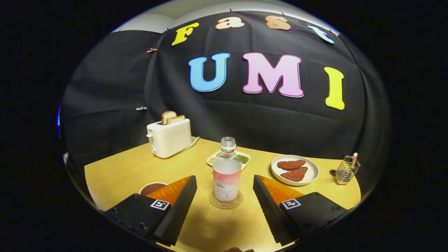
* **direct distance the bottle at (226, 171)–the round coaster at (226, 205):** 0.13 m
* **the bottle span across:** 0.05 m
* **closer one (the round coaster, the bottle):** The bottle
